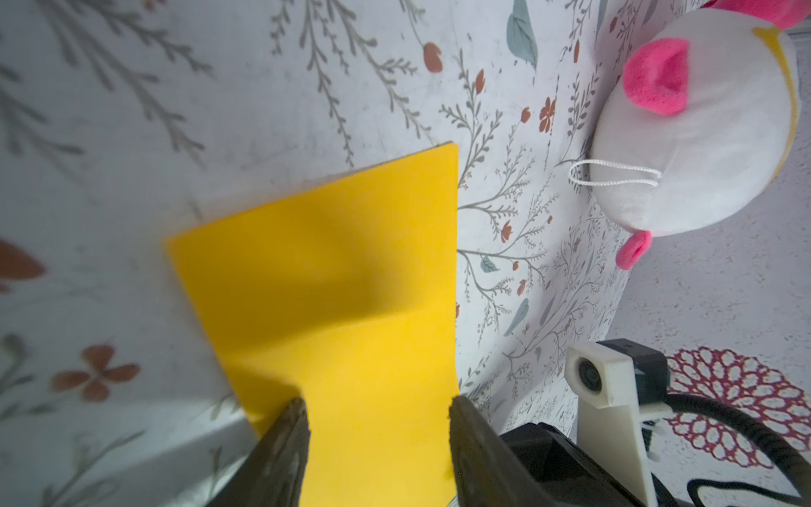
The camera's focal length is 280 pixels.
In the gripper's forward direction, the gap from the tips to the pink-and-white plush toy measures 8.8 cm.
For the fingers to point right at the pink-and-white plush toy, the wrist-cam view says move up.
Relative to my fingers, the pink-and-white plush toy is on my right.
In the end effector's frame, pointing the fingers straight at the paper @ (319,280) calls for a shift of 1.8 cm left and 4.1 cm up.
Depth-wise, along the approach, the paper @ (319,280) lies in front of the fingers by 1.3 cm.
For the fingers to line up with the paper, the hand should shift 1.8 cm left.
